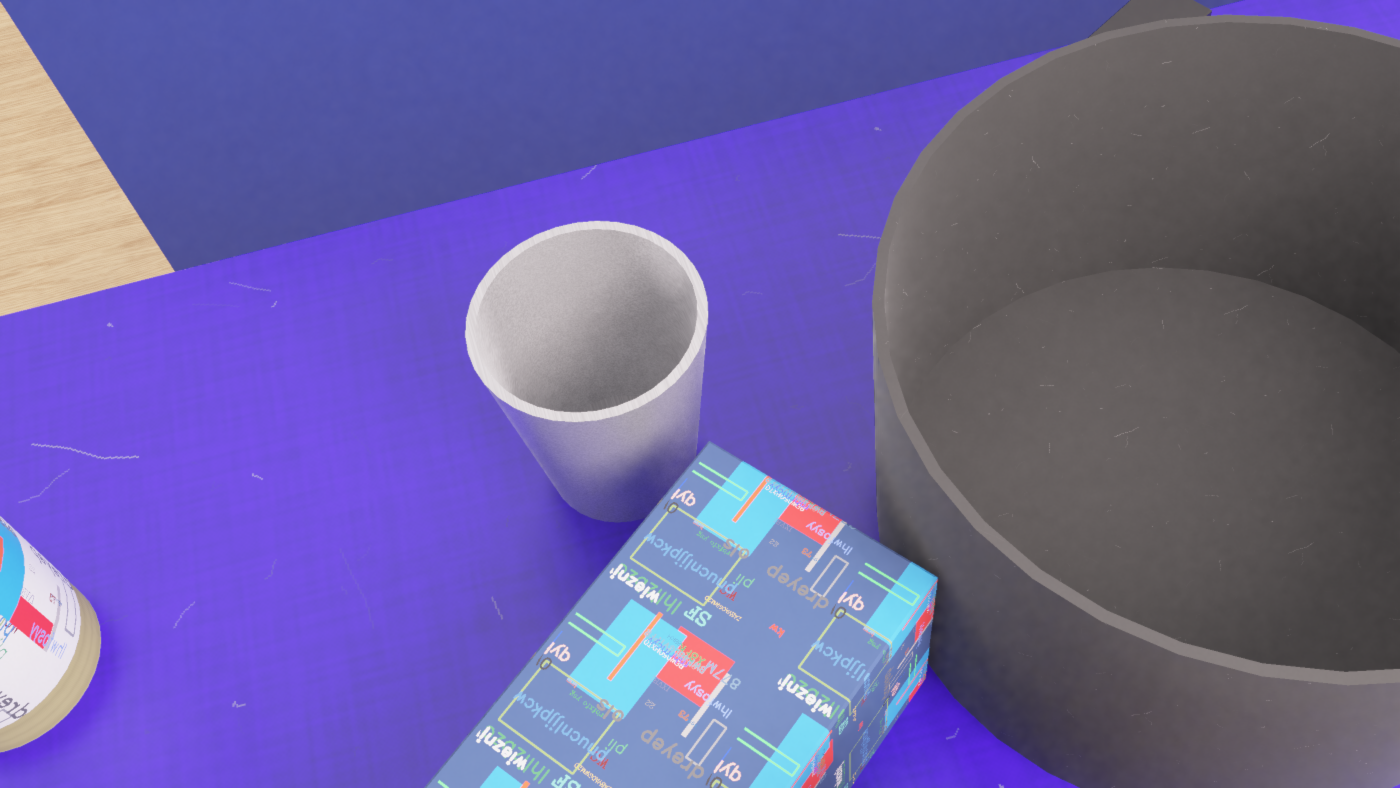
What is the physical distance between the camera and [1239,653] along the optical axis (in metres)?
0.430

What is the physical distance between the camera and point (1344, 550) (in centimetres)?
44.4

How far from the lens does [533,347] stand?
0.460 meters

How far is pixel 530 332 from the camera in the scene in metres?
0.455

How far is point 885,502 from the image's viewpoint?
0.417 metres

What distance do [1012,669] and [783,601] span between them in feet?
0.203

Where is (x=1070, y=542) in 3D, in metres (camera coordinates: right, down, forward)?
(0.115, 0.046, 0.453)

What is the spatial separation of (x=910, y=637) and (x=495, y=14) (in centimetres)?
59.8

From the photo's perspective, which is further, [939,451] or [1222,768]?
[939,451]

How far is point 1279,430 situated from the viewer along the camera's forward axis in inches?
18.42

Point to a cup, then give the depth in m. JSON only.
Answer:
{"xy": [596, 353], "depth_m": 0.479}

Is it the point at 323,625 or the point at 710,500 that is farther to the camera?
the point at 323,625

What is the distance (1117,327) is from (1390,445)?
0.092 m

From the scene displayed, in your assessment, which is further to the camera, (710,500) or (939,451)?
(939,451)

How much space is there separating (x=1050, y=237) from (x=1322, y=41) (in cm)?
10.4

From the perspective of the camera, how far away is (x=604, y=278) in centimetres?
45.3

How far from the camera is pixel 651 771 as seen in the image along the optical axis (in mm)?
356

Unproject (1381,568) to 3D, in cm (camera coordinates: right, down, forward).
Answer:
(20.5, 5.3, 44.0)
